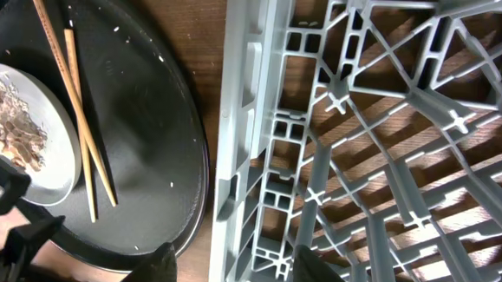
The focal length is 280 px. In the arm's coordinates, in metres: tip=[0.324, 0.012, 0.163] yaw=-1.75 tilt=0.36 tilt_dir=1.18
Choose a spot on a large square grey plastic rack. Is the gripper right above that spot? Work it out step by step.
Large square grey plastic rack: pixel (371, 130)
Spot straight below the gripper: (295, 136)
Offset right in the picture ≈ 0.055 m
Offset up in the picture ≈ 0.013 m
Picture right, in the arm's axes = (cos(yaw), sin(yaw)) = (cos(-1.75), sin(-1.75)) = (-0.178, -0.984)
Picture up, in the arm's axes = (-sin(yaw), cos(yaw)) = (0.984, -0.178)
Move = offset right * picture right + offset up * picture up = 0.055 * (-0.178, -0.984) + 0.013 * (0.984, -0.178) = (0.003, -0.056) m
Target = tip + move = (0.324, 0.012) + (0.003, -0.056) = (0.327, -0.044) m
Length of the move = sqrt(0.003^2 + (-0.056)^2) = 0.056 m
Lined up (within 0.02 m)? 0.056 >= 0.02, so no
